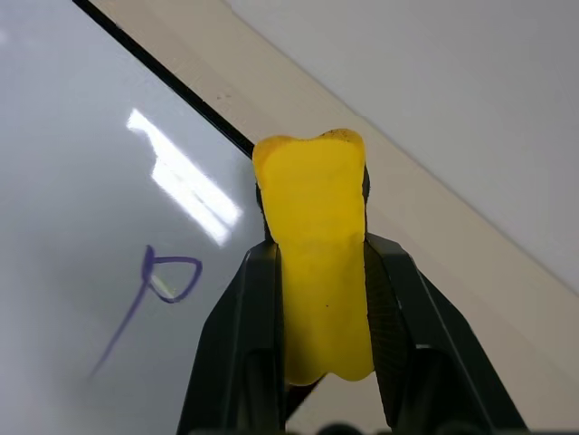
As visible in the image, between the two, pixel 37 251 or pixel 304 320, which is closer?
pixel 304 320

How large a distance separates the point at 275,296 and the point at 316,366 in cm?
2.7

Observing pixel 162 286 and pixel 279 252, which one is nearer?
pixel 279 252

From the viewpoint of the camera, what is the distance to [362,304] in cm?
9.1

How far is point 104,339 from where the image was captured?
0.406ft

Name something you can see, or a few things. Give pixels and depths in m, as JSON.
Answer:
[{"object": "drawing", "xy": [168, 282], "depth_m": 0.129}, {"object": "eraser", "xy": [316, 262], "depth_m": 0.092}]

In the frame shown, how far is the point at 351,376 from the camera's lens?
85 millimetres

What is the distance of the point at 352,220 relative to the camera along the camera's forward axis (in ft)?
0.318

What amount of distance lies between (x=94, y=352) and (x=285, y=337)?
77mm

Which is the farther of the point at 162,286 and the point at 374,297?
the point at 162,286

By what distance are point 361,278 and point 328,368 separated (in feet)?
0.077

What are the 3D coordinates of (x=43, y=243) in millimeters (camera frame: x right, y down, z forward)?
(-89, 10, 131)

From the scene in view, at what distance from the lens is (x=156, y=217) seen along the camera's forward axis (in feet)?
0.442

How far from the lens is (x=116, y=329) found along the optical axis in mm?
125

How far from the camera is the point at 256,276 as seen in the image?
0.255 ft

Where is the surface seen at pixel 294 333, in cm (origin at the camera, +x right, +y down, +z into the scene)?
(0.2, 2.8, 8.7)

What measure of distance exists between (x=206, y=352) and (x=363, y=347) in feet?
0.134

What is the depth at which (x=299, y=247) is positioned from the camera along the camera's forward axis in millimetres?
93
